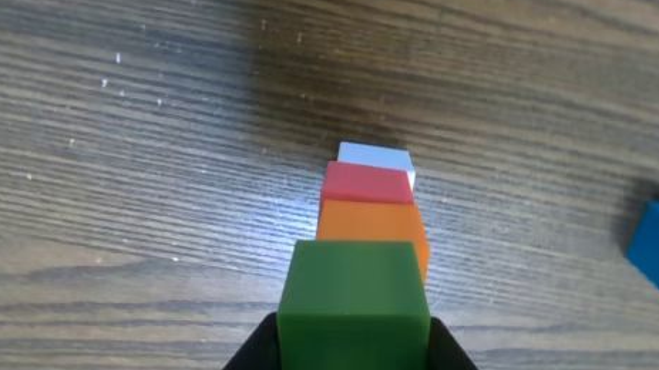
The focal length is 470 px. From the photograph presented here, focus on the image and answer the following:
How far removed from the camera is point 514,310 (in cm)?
19.4

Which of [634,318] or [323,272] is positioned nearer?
[323,272]

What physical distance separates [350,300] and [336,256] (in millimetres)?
14

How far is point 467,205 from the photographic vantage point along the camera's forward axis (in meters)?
0.180

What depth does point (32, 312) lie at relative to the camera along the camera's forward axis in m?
0.209

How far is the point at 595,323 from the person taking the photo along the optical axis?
193 mm

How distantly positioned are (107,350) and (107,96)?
0.382 feet

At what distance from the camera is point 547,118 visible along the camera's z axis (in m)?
0.168

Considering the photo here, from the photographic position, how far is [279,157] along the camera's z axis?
17.9 centimetres

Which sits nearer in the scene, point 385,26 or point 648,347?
point 385,26

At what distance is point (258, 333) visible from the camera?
8.9 cm

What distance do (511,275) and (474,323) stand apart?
0.090 feet

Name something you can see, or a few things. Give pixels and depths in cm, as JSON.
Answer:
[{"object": "plain green cube", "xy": [353, 312], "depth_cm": 8.2}, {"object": "brown wood-grain table", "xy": [64, 152], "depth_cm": 18.4}, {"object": "stacked orange cube", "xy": [373, 221], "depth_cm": 11.7}]

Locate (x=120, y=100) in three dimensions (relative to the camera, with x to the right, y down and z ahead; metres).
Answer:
(-0.077, -0.031, 0.176)

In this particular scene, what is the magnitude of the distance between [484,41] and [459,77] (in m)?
0.014

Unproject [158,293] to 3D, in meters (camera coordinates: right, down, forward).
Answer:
(-0.073, 0.047, 0.202)

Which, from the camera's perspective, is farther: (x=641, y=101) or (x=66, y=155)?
(x=66, y=155)

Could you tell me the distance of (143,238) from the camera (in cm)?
19.4
